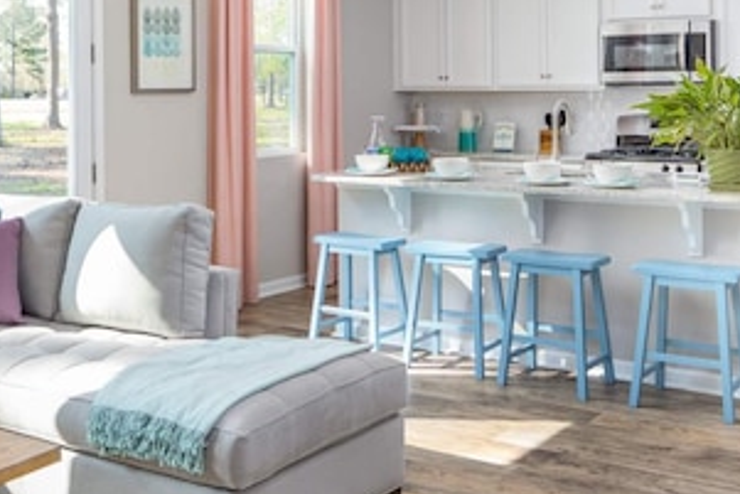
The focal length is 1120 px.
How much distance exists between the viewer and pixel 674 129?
489cm

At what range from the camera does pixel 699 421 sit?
14.9 ft

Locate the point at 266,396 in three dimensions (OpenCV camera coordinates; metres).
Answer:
(-0.27, 0.39, 2.92)

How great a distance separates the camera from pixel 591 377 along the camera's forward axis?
17.2 feet

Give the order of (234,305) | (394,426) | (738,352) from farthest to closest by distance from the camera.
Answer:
1. (738,352)
2. (234,305)
3. (394,426)

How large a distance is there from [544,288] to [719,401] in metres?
1.02

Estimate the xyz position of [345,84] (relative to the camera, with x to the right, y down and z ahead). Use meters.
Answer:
(-0.18, -1.16, 8.00)

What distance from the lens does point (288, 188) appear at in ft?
24.9

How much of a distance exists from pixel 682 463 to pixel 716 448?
25cm

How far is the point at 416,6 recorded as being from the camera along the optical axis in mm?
8377

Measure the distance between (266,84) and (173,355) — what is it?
14.1 feet

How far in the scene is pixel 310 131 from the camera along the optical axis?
7.62m

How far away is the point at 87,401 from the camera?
121 inches

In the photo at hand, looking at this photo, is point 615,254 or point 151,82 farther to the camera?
point 151,82

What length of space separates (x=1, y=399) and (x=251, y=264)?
12.4 ft

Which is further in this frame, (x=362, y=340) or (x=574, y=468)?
(x=362, y=340)

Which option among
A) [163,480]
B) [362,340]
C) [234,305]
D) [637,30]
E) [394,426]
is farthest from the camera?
[637,30]

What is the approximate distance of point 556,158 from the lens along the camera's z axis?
779cm

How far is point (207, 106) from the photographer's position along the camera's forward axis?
6.79 meters

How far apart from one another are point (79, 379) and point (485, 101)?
18.9ft

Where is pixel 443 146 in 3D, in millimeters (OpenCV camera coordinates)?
(566, -780, 8670)

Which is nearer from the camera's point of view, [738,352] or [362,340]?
[738,352]

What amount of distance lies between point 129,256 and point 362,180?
1.90m
